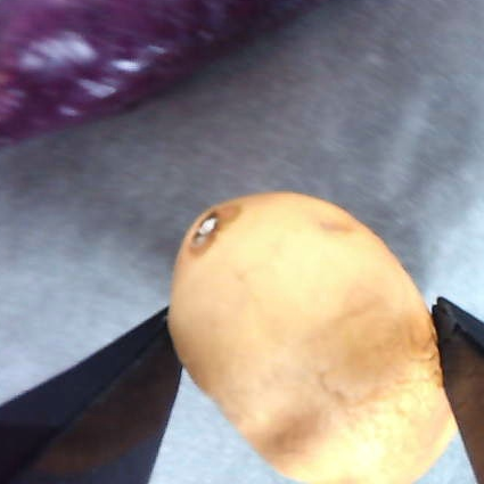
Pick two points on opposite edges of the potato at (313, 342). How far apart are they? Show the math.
Actual size ~ 5.1 cm
Endpoints: (227, 418), (401, 265)
Size in the image = sqrt((401 - 227)**2 + (418 - 265)**2) = 232 px
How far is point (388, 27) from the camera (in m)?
0.170
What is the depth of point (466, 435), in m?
0.111
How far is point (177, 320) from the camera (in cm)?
11.0
